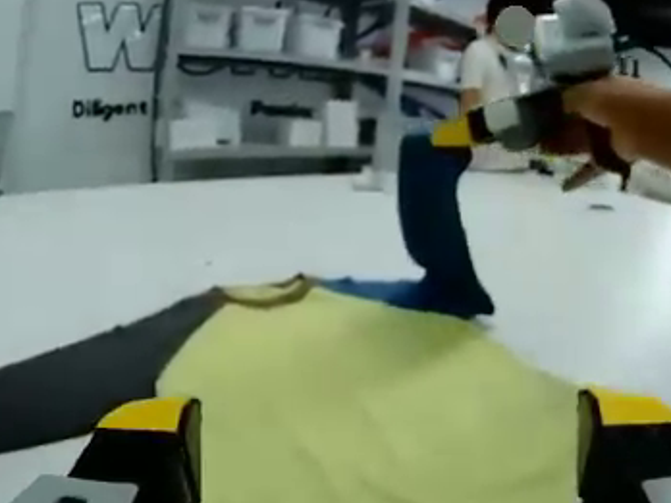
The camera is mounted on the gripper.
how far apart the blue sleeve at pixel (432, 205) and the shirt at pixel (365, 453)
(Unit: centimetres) 24.1 centimetres
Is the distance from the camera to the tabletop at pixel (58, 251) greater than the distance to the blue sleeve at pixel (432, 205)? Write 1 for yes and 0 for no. 1
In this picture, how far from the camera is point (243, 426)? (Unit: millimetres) 289 millimetres
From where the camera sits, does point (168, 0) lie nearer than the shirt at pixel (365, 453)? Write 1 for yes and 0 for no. 0
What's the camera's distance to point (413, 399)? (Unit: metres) 0.333 metres
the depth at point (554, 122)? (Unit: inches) 11.4 inches
